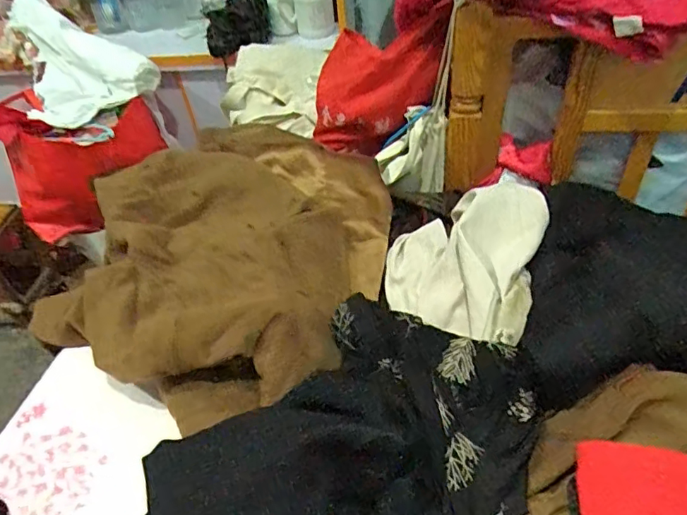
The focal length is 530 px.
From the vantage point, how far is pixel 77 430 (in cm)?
62.4

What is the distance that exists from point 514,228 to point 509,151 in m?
0.188

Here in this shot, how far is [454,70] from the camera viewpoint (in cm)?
66.9

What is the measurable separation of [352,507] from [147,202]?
0.537 metres

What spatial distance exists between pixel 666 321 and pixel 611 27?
1.138 ft

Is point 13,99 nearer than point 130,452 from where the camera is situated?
No

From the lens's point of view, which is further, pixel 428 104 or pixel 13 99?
pixel 13 99

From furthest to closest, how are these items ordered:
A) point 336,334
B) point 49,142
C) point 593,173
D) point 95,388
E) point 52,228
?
1. point 52,228
2. point 49,142
3. point 593,173
4. point 95,388
5. point 336,334

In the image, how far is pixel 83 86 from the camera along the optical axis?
1345 millimetres

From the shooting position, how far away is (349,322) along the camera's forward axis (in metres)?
0.580

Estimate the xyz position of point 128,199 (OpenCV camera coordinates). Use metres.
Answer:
(-0.322, -0.087, 0.789)

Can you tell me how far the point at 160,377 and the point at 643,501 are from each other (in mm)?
464

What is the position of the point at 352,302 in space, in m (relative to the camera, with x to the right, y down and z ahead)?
(0.010, 0.050, 0.589)

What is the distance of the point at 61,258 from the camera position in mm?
1393

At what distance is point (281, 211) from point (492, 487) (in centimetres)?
40.8

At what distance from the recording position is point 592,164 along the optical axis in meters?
0.734

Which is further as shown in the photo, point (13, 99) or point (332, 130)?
point (13, 99)

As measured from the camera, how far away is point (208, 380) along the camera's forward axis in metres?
0.596

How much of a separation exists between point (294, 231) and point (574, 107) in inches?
15.70

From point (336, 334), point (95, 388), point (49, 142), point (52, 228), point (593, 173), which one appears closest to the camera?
point (336, 334)

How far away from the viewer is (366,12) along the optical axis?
4.552 feet

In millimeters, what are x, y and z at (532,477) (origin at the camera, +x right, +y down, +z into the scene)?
(162, 189, 451)

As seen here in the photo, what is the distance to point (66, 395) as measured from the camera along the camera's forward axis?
66.6 cm
